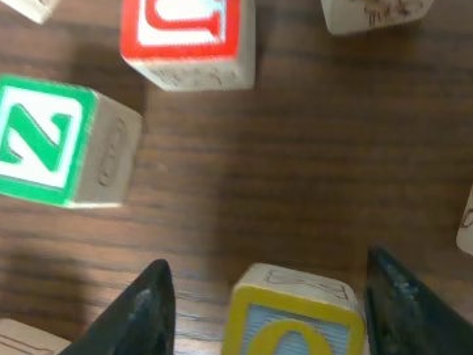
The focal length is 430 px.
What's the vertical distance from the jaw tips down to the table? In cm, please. 2.9 cm
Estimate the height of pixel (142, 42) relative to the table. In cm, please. 3.0 cm
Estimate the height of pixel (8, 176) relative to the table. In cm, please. 3.0 cm
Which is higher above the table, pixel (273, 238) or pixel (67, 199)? Pixel (67, 199)
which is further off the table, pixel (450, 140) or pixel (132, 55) Pixel (132, 55)
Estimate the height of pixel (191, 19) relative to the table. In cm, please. 3.0 cm
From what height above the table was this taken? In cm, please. 12.7 cm
